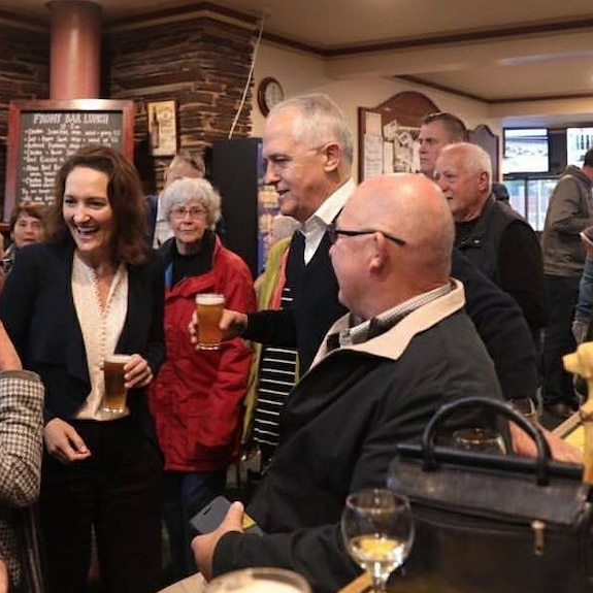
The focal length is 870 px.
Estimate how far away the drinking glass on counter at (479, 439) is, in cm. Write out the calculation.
Edges: (453, 438), (505, 442)
Real span: about 7.9 cm
Apparent span = sqrt((505 - 453)^2 + (442 - 438)^2) = 52 px
Distance = focal length * real span / apparent span = 870 * 7.9 / 52 = 132.2 cm
